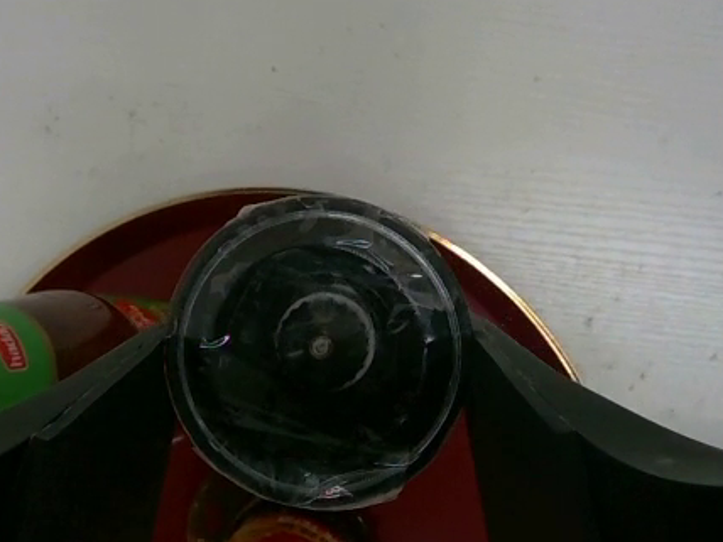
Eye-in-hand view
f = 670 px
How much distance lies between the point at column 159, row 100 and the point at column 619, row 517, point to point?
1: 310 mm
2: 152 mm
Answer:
1
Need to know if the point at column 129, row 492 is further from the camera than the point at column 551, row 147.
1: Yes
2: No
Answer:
2
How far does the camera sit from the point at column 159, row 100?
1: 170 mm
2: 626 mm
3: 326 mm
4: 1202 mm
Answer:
3
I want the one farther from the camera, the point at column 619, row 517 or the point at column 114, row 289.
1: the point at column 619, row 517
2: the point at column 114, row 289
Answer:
2
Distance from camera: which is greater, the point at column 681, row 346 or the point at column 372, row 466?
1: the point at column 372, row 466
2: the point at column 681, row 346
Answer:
2
